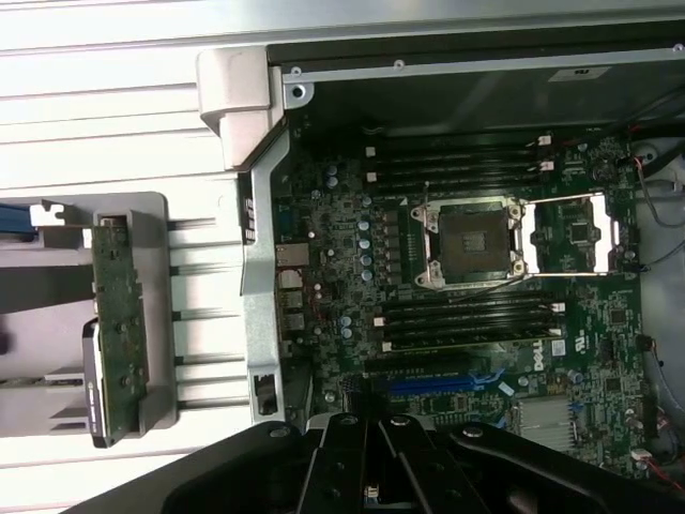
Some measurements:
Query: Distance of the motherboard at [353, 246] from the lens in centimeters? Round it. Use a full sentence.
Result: The depth of the motherboard at [353, 246] is 35 cm.
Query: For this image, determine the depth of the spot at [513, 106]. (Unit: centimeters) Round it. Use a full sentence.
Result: Along the camera's viewing axis, the spot at [513, 106] is 29 cm out.
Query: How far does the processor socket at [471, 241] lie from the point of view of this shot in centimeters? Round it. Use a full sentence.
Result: Relative to the camera, the processor socket at [471, 241] sits at a depth of 35 cm.
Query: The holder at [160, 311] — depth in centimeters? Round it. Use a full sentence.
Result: In camera coordinates, the holder at [160, 311] has a depth of 36 cm.
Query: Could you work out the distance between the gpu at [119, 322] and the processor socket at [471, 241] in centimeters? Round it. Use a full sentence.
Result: The 3D distance between the gpu at [119, 322] and the processor socket at [471, 241] comes to 28 cm.
